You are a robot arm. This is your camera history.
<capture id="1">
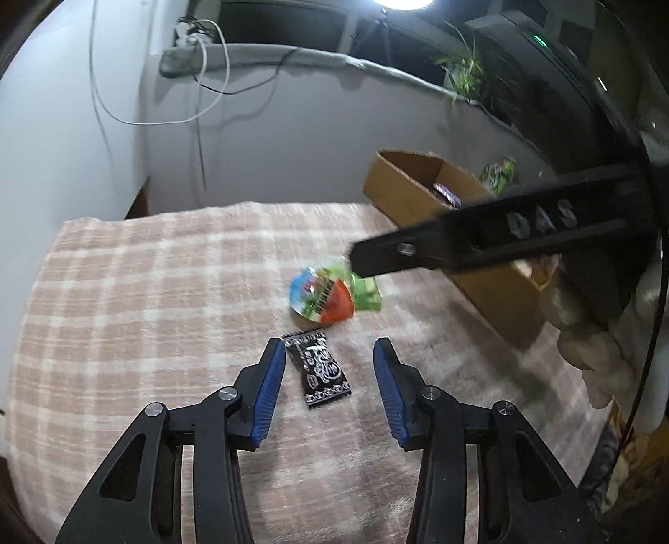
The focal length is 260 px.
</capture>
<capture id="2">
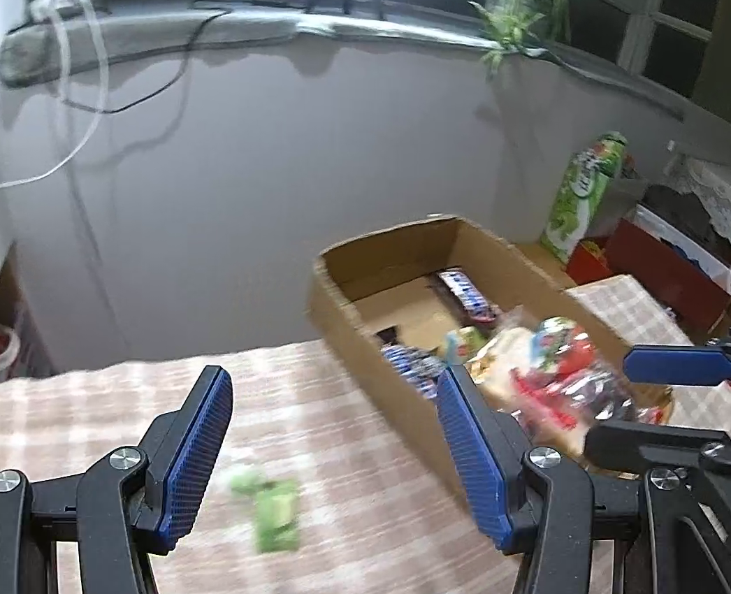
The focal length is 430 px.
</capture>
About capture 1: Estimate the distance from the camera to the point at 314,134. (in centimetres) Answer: 56.0 centimeters
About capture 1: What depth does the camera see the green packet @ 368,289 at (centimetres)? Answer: 19.8 centimeters
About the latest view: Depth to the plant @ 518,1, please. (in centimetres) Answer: 51.4 centimeters
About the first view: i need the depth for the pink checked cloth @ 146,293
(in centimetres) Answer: 15.4 centimeters
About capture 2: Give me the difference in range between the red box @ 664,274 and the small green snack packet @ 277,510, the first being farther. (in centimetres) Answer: 49.4 centimeters
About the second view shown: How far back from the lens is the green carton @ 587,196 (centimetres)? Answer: 82.0 centimeters
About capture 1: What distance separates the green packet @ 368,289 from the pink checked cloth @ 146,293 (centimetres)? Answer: 17.0 centimeters
